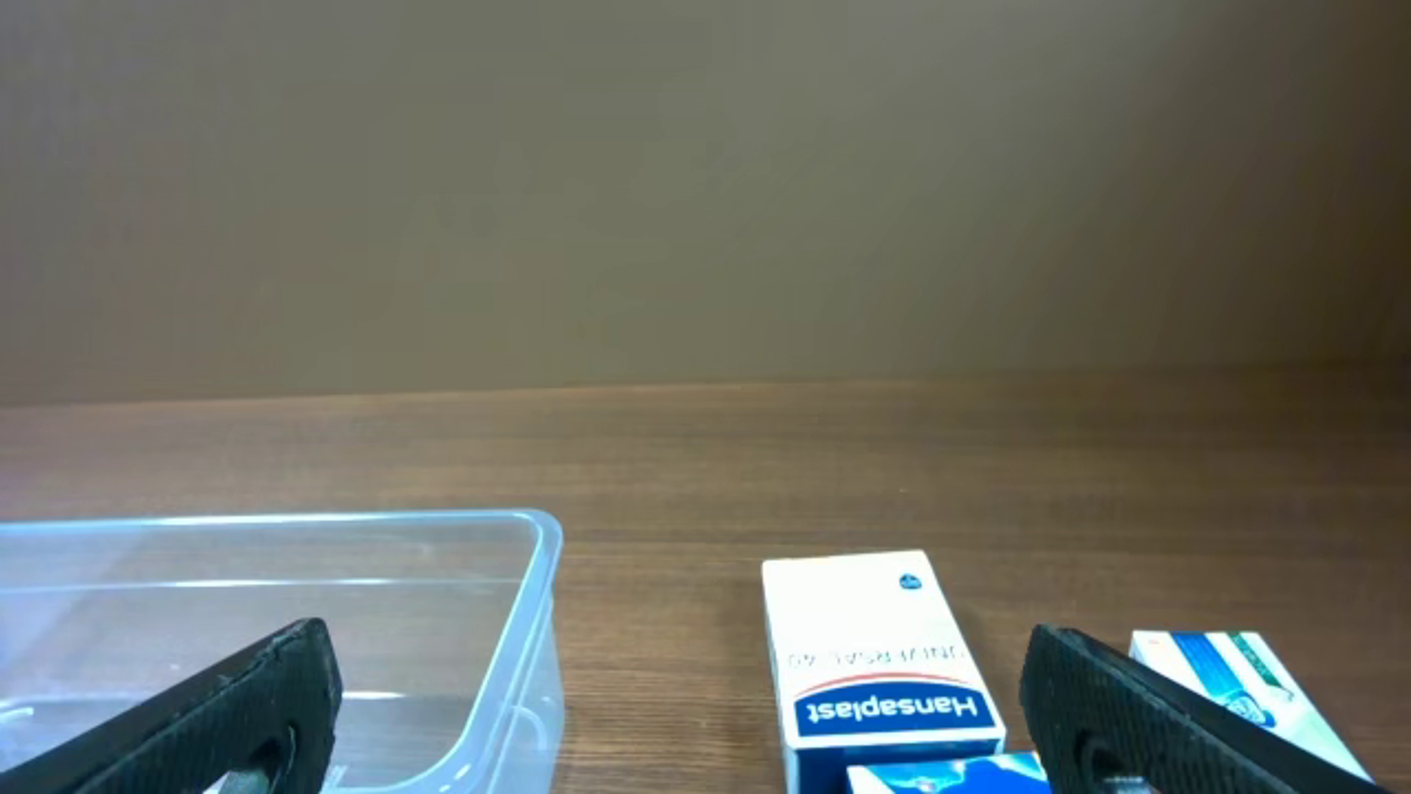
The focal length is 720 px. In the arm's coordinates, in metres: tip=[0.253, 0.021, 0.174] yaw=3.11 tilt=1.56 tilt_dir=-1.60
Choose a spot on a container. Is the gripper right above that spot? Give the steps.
Container: at (139, 596)
Where the gripper would land: below the image
Gap right in the image ≈ -0.262 m
Gap up in the image ≈ 0.176 m
Image right, in the arm's axes = (cos(yaw), sin(yaw)) = (cos(3.11), sin(3.11)) = (-1.000, 0.032)
Image up, in the arm's axes = (-sin(yaw), cos(yaw)) = (-0.032, -1.000)
Move = gap right × image right + gap up × image up = -0.262 × (-1.000, 0.032) + 0.176 × (-0.032, -1.000) = (0.256, -0.184) m
Target = tip + move = (0.253, 0.021) + (0.256, -0.184) = (0.509, -0.163) m
Length of the move = √(0.256² + (-0.184)²) = 0.315 m
Lined up (within 0.02 m)? 0.315 ≥ 0.02, so no
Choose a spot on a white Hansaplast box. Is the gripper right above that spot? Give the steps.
White Hansaplast box: at (878, 687)
Where the gripper would land: below the image
Gap right in the image ≈ 0.059 m
Gap up in the image ≈ 0.133 m
Image right, in the arm's axes = (cos(yaw), sin(yaw)) = (cos(3.11), sin(3.11)) = (-1.000, 0.032)
Image up, in the arm's axes = (-sin(yaw), cos(yaw)) = (-0.032, -1.000)
Move = gap right × image right + gap up × image up = 0.059 × (-1.000, 0.032) + 0.133 × (-0.032, -1.000) = (-0.063, -0.131) m
Target = tip + move = (0.253, 0.021) + (-0.063, -0.131) = (0.190, -0.110) m
Length of the move = √((-0.063)² + (-0.131)²) = 0.145 m
Lined up (within 0.02 m)? 0.145 ≥ 0.02, so no
